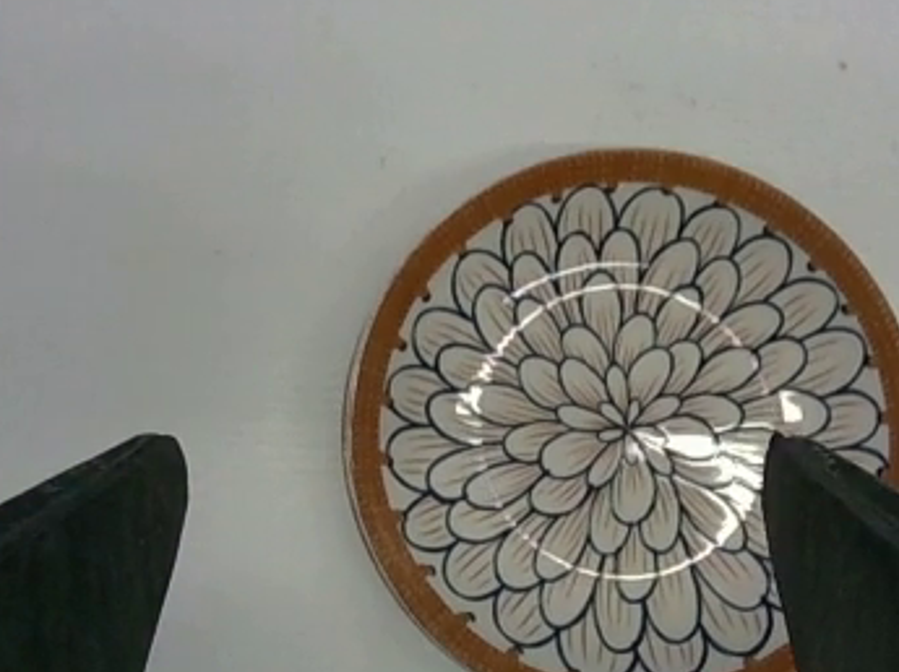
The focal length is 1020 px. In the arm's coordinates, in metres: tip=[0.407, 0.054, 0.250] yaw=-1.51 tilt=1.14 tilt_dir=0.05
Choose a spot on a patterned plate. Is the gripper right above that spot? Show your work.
Patterned plate: at (587, 358)
Spot straight below the gripper: (474, 546)
Offset right in the picture ≈ 0.043 m
Offset up in the picture ≈ 0.071 m
Picture right, in the arm's axes = (cos(yaw), sin(yaw)) = (cos(-1.51), sin(-1.51)) = (0.061, -0.998)
Picture up, in the arm's axes = (-sin(yaw), cos(yaw)) = (0.998, 0.061)
Move = offset right · picture right + offset up · picture up = 0.043 · (0.061, -0.998) + 0.071 · (0.998, 0.061) = (0.073, -0.039) m
Target = tip + move = (0.407, 0.054) + (0.073, -0.039) = (0.480, 0.015) m
Distance to move = √(0.073² + (-0.039)²) = 0.083 m
Lined up (within 0.02 m)? 0.083 ≥ 0.02, so no
